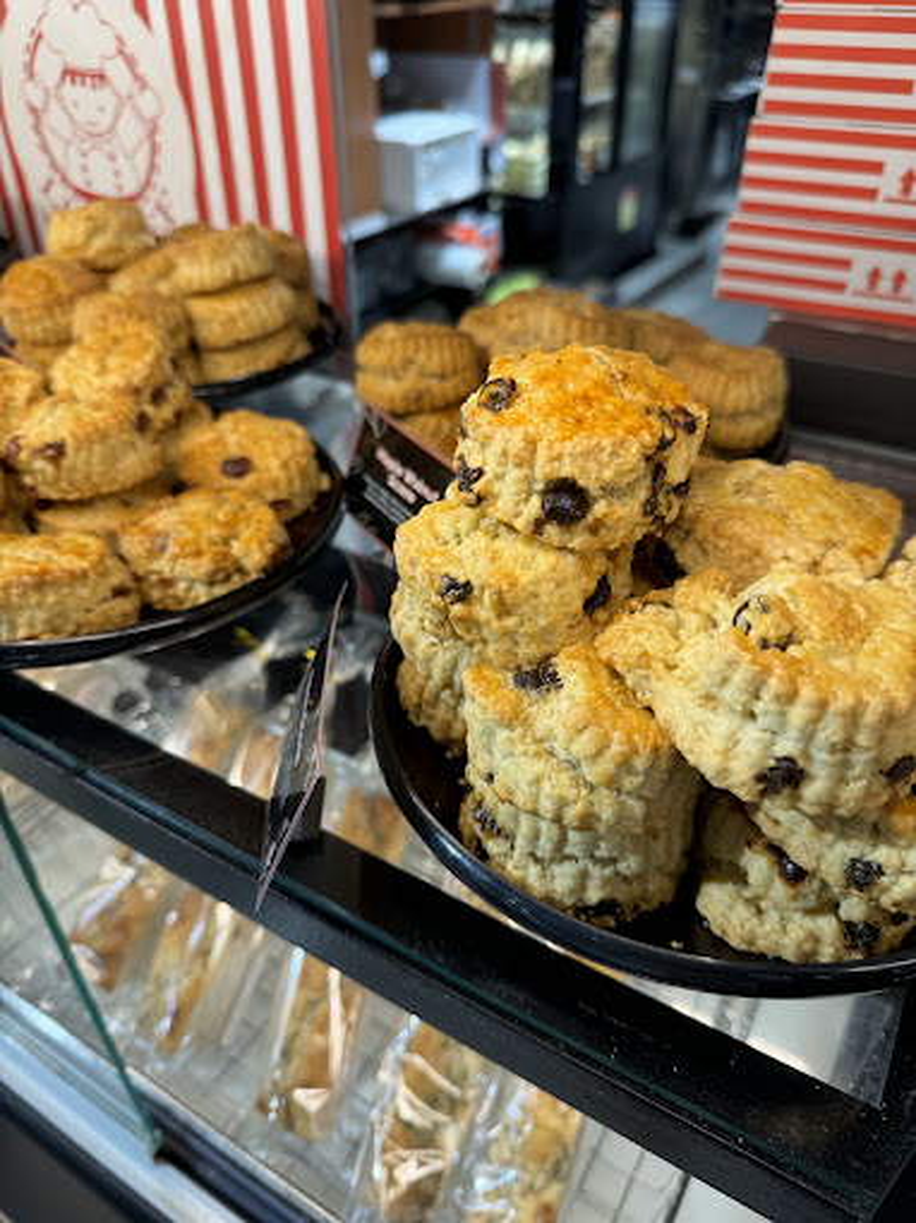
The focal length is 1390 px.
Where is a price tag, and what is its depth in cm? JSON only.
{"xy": [392, 478], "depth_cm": 51.5}
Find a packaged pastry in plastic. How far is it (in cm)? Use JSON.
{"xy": [310, 1046], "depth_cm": 64.1}
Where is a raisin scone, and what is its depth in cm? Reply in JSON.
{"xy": [579, 447], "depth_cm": 39.6}
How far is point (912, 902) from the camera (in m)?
0.390
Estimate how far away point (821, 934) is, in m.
0.404
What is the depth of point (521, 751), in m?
0.413
